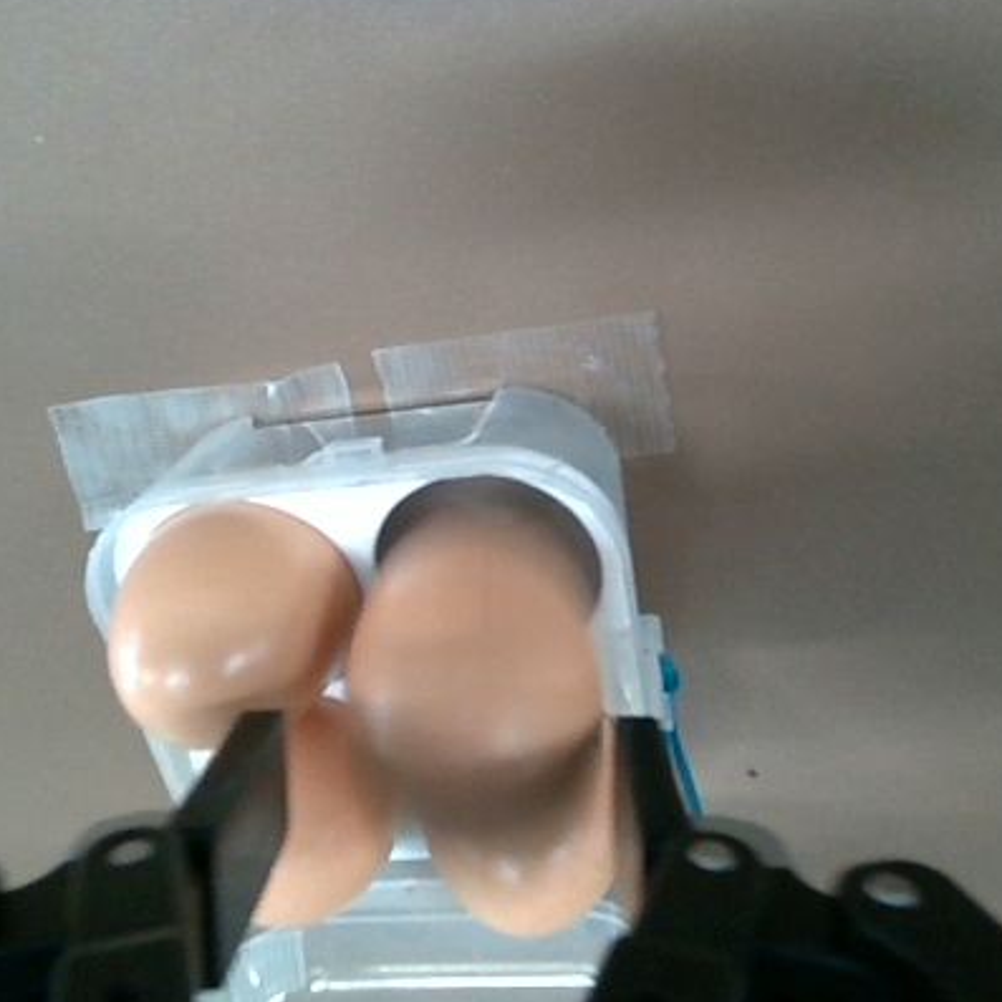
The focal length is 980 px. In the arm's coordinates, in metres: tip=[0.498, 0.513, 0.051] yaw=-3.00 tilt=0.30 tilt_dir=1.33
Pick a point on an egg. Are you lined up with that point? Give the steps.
Egg: at (475, 723)
Where the gripper would land: (454, 765)
Offset right in the image ≈ 0.006 m
Offset up in the image ≈ 0.020 m
Image right, in the arm's axes = (cos(yaw), sin(yaw)) = (cos(-3.00), sin(-3.00)) = (-0.990, -0.141)
Image up, in the arm's axes = (-sin(yaw), cos(yaw)) = (0.141, -0.990)
Move = offset right × image right + offset up × image up = 0.006 × (-0.990, -0.141) + 0.020 × (0.141, -0.990) = (-0.003, -0.021) m
New position = tip + move = (0.498, 0.513) + (-0.003, -0.021) = (0.495, 0.492) m
Distance to move = √((-0.003)² + (-0.021)²) = 0.021 m
Lined up (within 0.02 m)? 0.021 ≥ 0.02, so no
